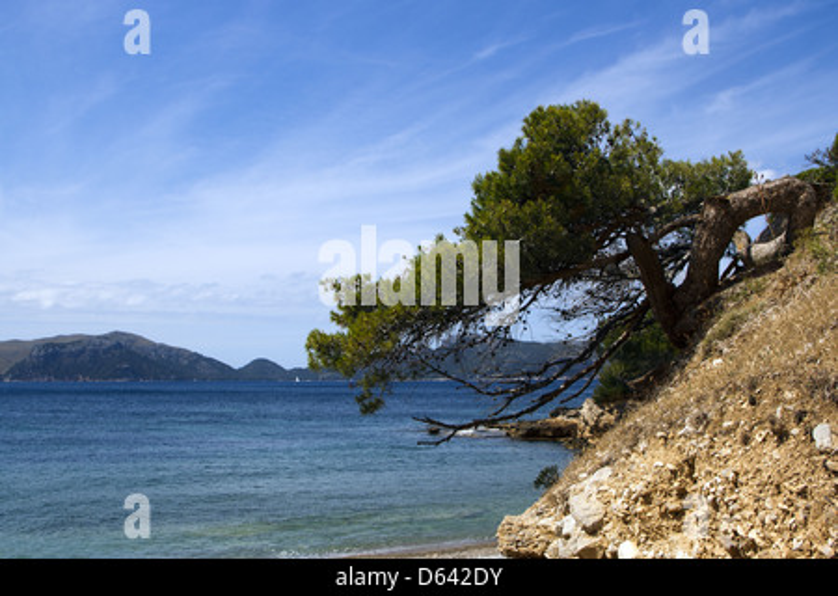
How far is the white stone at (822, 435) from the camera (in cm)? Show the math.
Edges: (824, 422), (824, 451)
Physical size: about 32.1 cm
Size in pixels = 451 - 422 = 29 px
Focal length: about 690 px
Depth = focal length * physical size / size in pixels = 690 * 32.1 / 29 = 763.8 cm
